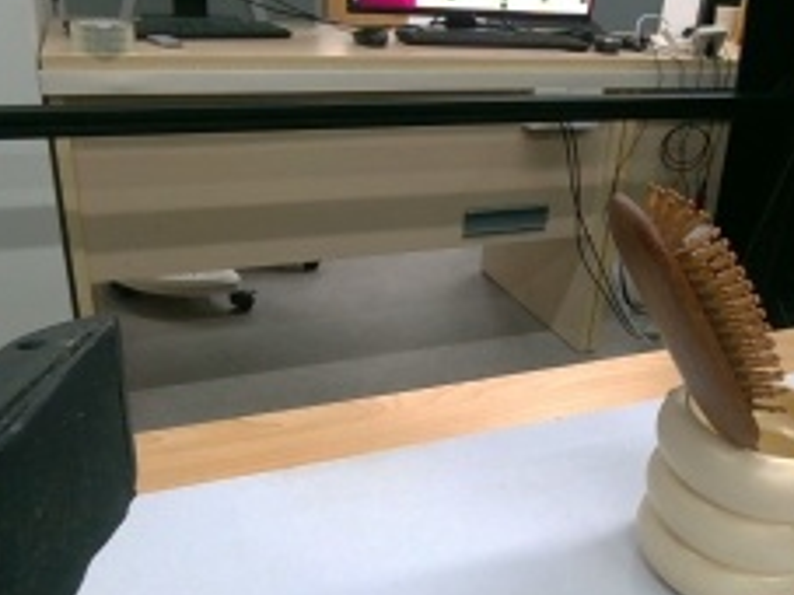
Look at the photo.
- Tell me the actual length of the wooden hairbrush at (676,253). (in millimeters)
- Estimated 106 millimeters.
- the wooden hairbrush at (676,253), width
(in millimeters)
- 41 millimeters, roughly.
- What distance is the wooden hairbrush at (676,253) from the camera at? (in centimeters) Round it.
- 32 centimeters, roughly.
